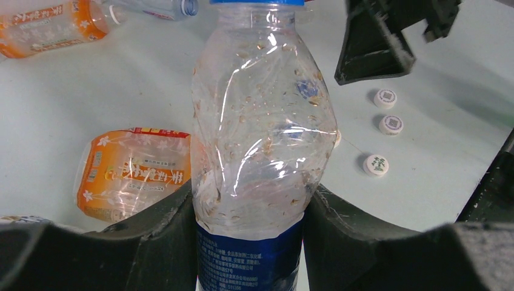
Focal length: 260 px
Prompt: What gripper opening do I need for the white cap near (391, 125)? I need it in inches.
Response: Approx. 1 inch

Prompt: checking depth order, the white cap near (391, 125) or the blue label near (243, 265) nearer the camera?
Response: The blue label

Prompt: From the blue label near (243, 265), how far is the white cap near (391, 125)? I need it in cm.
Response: Approx. 34 centimeters

